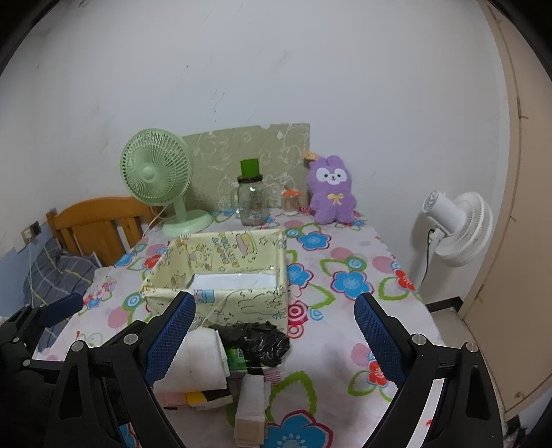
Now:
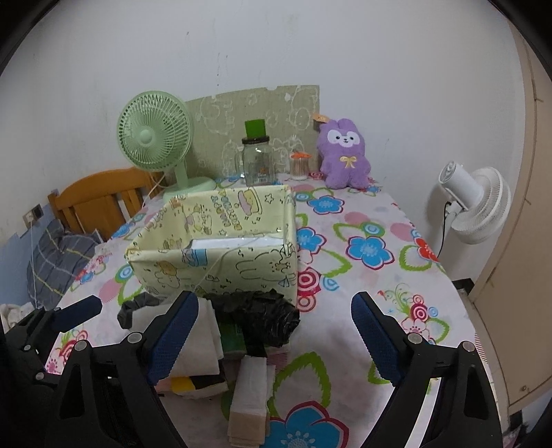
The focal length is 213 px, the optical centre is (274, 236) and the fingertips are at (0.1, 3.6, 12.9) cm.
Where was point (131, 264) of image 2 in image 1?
[147, 298]
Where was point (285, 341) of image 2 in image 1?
[278, 362]
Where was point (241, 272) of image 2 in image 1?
[242, 308]
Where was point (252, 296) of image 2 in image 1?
[251, 327]
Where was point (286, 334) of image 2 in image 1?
[279, 357]
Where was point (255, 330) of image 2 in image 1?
[254, 354]
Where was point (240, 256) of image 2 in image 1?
[241, 296]
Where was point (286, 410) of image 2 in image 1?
[281, 417]
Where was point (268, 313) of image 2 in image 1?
[264, 341]
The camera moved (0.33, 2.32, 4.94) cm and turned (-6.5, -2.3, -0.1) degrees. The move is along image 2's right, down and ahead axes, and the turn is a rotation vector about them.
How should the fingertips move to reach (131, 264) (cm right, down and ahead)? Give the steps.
In image 1: (147, 298)
Lens distortion: noticeable, but triangulation still works here
Corrected for the turn = (147, 298) rotated by (6.5, 2.3, 0.1) degrees = (161, 271)
Shift in x = 161 - 131 = 30 px
Pixels from centre = 161 - 274 = -113 px
Depth = (focal length * move right - pixels from centre * move ahead) / shift = (213 * 0.33 - (-113) * 4.94) / 30 = (70.29 - (-558.22)) / 30 = 628.51 / 30 = 21.0 cm
Right of the camera: about -16.9 cm
Down from the camera: about 3.4 cm
Offset = (right, down, depth) - fingertips = (-16.9, 3.4, 21.0) - (0.1, 3.6, 12.9) = (-17.0, -0.2, 8.1) cm
Between the fingers? no
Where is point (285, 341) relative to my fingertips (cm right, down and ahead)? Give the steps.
In image 1: (278, 362)
Lens distortion: too large to triangulate
Depth by eye: about 18.0 cm
Right of the camera: about 1.0 cm
Down from the camera: about 9.8 cm
Offset = (right, down, depth) - fingertips = (1.0, 9.8, 18.0) - (0.1, 3.6, 12.9) = (0.9, 6.2, 5.1) cm
Between the fingers? no
